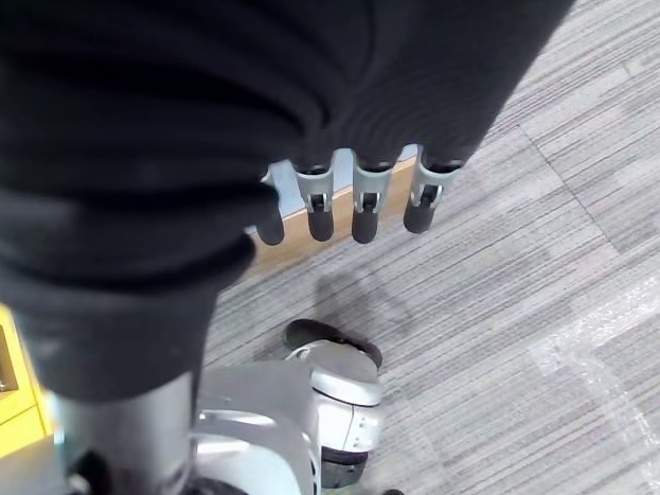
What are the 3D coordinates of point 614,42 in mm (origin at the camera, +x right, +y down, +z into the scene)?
(557, -400, 685)

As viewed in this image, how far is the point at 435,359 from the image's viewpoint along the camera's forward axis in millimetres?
595

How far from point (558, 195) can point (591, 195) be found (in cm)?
5.4

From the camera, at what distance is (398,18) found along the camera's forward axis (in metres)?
0.067

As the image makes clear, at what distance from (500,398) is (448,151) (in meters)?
0.589

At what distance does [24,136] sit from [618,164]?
825mm

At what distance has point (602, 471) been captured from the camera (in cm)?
51.7

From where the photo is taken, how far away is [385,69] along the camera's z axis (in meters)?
0.077

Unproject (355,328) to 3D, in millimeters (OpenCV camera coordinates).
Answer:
(46, 152, 619)

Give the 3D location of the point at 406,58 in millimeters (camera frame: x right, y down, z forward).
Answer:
(16, -40, 75)

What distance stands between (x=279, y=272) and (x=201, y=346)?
54.7 cm

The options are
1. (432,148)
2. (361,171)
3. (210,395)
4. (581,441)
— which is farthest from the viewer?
(581,441)

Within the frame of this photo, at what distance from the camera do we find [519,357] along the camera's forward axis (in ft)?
1.899

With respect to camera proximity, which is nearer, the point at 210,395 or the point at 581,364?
the point at 210,395

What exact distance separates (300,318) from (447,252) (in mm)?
304

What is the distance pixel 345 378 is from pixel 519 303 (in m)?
0.446

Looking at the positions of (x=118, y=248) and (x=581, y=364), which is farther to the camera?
(x=581, y=364)

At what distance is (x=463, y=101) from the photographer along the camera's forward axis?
90mm

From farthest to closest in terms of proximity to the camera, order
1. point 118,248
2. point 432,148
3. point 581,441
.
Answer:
point 581,441, point 432,148, point 118,248

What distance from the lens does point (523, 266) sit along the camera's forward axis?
2.021ft

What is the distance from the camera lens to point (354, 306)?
627mm

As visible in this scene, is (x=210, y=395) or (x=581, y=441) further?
(x=581, y=441)

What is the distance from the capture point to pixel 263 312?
2.066 feet
